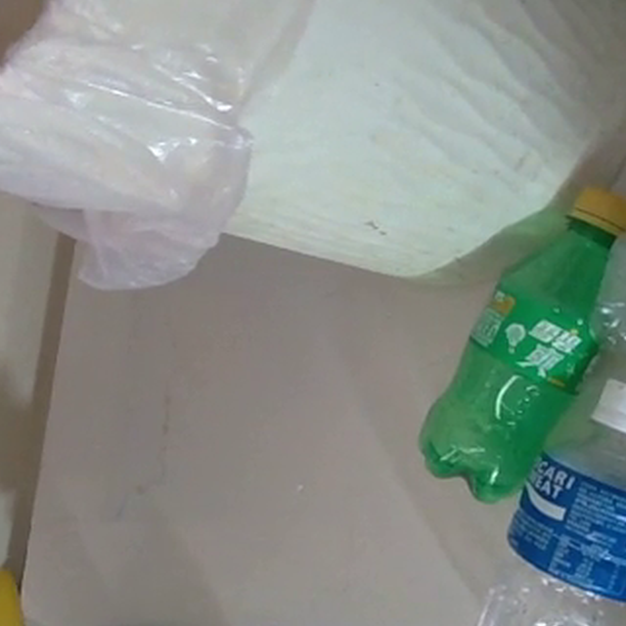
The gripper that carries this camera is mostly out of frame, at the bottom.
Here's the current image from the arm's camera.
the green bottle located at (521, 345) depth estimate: 35.8cm
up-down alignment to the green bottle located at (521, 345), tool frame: down 9.3cm
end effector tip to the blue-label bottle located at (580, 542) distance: 25.3cm
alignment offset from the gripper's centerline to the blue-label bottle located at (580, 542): right 9.7cm and down 14.9cm
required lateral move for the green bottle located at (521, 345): right
